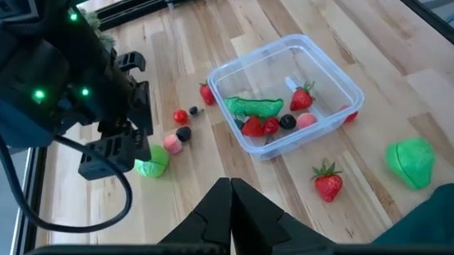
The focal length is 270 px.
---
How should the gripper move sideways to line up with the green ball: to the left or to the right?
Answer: Left
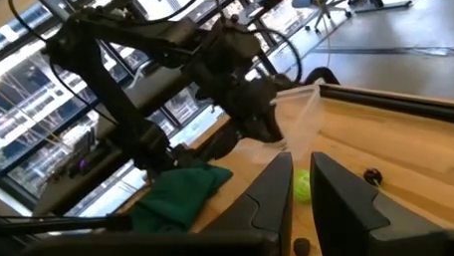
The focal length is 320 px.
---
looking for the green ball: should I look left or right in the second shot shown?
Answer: Right
